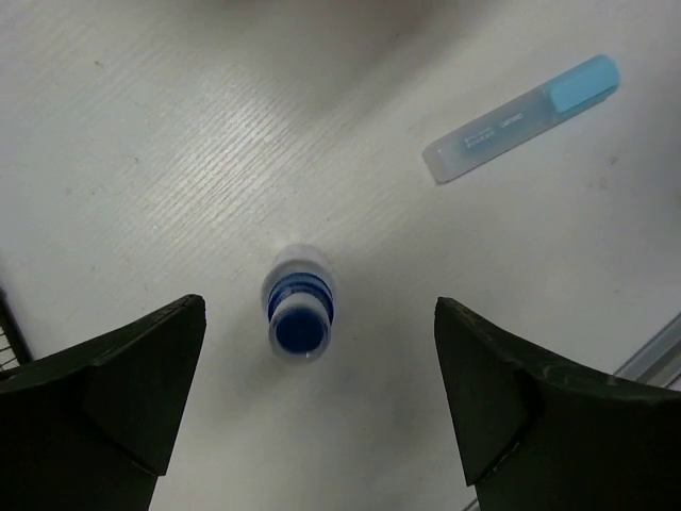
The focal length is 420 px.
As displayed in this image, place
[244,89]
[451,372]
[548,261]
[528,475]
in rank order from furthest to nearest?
[548,261] > [244,89] > [451,372] > [528,475]

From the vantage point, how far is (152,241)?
0.769 feet

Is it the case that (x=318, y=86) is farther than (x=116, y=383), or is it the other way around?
(x=318, y=86)

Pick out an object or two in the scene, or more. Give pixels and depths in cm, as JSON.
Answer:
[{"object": "blue cap", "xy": [300, 314], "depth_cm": 11.6}]

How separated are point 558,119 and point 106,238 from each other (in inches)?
10.41

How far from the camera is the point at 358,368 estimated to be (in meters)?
0.252

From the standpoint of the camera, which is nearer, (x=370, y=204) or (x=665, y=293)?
(x=370, y=204)

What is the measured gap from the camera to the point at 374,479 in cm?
26.1

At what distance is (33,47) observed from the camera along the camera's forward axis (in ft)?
0.716

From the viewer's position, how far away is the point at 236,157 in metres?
0.233

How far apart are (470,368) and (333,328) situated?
14.5 centimetres

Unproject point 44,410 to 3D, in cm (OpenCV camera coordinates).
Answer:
(-4.9, 2.5, 6.9)

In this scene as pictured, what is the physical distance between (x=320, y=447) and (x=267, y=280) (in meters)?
0.143

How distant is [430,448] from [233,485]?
124mm

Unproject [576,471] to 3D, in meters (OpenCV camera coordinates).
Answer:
(0.037, 0.032, 0.063)

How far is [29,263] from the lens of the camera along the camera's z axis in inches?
9.05

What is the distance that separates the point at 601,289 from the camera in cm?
26.0

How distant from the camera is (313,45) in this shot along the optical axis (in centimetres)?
23.0
